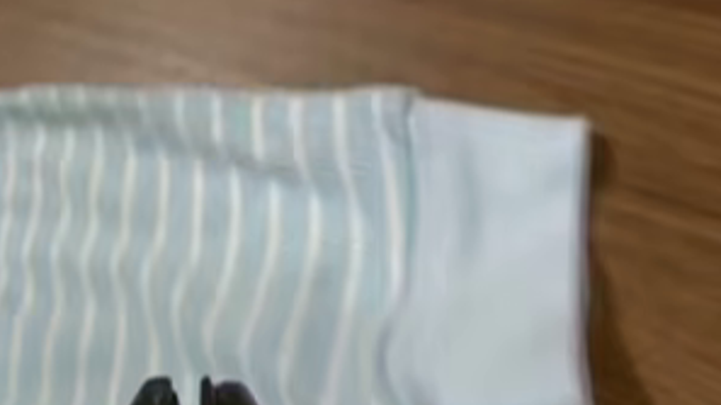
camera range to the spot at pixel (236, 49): 201 mm
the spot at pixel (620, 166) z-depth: 170 mm
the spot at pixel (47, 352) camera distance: 193 mm
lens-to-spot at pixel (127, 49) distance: 211 mm
